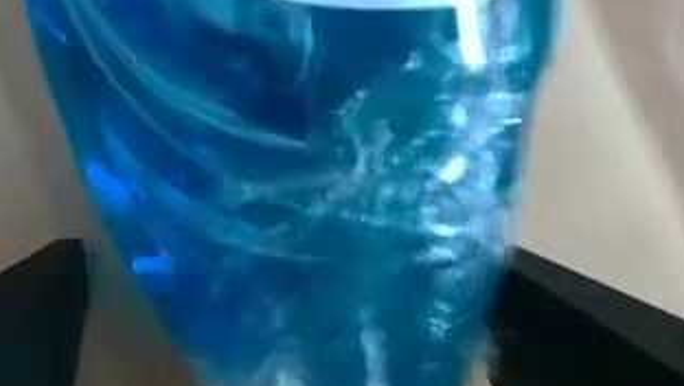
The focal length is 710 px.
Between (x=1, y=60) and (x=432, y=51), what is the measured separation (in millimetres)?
70

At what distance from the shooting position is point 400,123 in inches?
3.25

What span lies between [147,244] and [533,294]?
0.157 feet

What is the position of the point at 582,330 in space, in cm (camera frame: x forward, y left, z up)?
(8.4, -2.6, -1.5)

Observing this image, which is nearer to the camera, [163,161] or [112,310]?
[163,161]

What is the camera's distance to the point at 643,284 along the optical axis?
0.445 ft

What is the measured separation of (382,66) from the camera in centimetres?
8.1

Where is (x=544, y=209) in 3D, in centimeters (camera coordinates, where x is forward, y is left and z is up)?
(13.2, -3.4, -0.3)

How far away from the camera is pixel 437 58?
83 millimetres

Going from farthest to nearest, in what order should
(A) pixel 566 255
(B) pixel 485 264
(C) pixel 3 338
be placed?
(A) pixel 566 255 → (B) pixel 485 264 → (C) pixel 3 338

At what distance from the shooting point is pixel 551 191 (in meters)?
0.132

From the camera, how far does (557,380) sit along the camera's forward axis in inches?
3.53

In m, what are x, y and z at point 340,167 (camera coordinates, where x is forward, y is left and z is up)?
(0.082, 0.000, 0.003)

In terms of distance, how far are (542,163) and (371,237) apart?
0.192ft

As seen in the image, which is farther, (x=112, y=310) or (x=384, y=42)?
(x=112, y=310)

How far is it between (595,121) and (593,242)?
0.84 inches

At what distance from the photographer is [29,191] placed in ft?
0.356

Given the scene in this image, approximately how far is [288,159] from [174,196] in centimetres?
1.4

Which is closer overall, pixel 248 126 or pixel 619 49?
pixel 248 126

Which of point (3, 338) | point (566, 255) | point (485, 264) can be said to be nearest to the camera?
point (3, 338)

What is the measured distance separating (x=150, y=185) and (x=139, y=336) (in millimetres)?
38

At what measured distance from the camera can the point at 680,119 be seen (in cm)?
13.9

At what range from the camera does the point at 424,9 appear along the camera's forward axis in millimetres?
81
